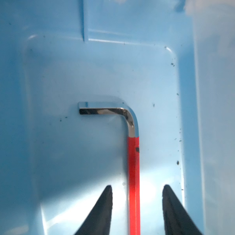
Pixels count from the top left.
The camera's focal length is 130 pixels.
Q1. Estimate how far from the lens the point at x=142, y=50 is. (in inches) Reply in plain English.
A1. From the viewpoint of this photo, the point at x=142, y=50 is 4.9 inches away.

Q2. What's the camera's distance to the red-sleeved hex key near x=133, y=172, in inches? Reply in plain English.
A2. The camera's distance to the red-sleeved hex key near x=133, y=172 comes out to 4.8 inches.

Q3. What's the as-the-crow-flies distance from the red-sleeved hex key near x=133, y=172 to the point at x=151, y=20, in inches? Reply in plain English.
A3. Going straight from the red-sleeved hex key near x=133, y=172 to the point at x=151, y=20 covers 4.8 inches.

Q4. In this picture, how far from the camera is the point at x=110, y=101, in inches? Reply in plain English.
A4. Looking through the camera, the point at x=110, y=101 is about 4.7 inches away.

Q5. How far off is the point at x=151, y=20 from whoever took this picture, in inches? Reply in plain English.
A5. The point at x=151, y=20 appears at a camera distance of 3.9 inches.

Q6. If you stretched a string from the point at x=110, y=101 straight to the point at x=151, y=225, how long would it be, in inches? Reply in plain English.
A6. The point at x=110, y=101 and the point at x=151, y=225 sit about 4.9 inches from each other.

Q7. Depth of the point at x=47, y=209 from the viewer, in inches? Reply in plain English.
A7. The estimated depth of the point at x=47, y=209 from the camera is 4.5 inches.

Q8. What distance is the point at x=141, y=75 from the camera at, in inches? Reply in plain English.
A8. From the viewpoint of this photo, the point at x=141, y=75 is 4.9 inches away.

